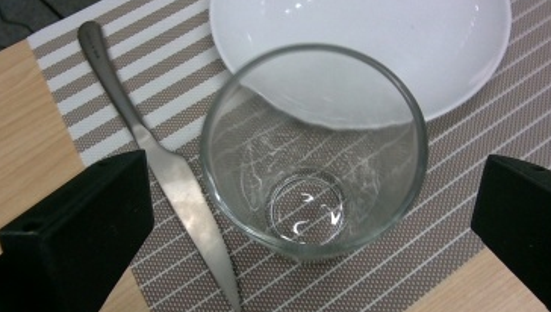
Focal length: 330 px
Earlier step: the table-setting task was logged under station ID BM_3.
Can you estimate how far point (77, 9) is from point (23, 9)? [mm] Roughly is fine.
200
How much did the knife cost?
Can't tell from the photo.
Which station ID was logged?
BM_3
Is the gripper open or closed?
The gripper is open, with its two black fingers apart.
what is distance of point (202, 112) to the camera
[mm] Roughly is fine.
223
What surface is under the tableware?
It is a striped placemat on a light wooden table.
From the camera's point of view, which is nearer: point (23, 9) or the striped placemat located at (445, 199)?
striped placemat located at (445, 199)
